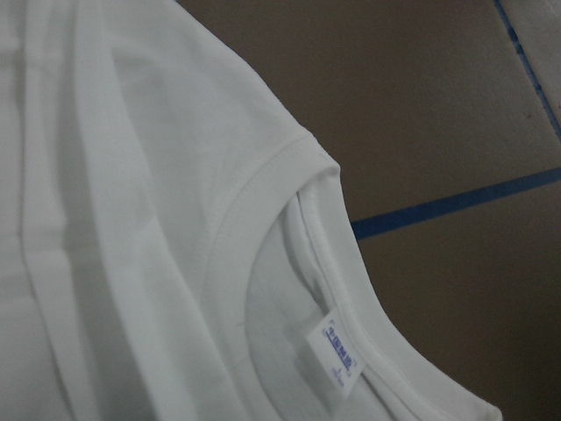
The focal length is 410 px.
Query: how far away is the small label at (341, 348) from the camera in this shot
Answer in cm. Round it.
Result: Roughly 18 cm.
